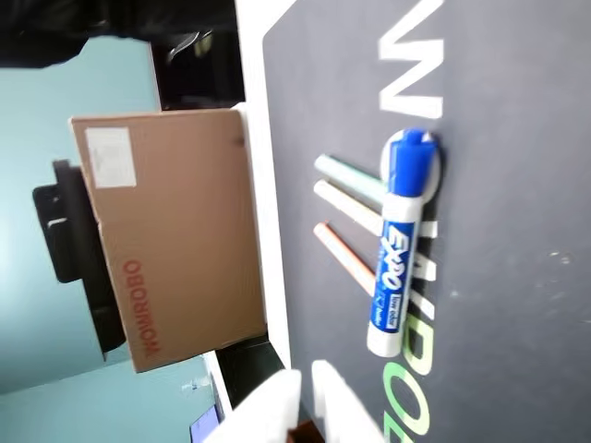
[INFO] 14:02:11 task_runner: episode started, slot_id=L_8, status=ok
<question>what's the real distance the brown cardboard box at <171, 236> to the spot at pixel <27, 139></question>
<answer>85.2 inches</answer>
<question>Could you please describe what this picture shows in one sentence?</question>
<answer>A blue Expo marker and three thin, pale coloured sticks lie on a dark grey surface with large printed letters, with a brown cardboard box and a pale blue-green wall beyond, and the tips of a gripper at the edge.</answer>
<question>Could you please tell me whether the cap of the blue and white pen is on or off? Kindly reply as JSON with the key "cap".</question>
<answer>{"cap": "on"}</answer>
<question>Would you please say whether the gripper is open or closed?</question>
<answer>Nearly closed, with a narrow gap</answer>
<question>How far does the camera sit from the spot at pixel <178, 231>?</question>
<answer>17.6 inches</answer>
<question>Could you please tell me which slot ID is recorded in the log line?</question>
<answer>The recorded slot ID is L_8.</answer>
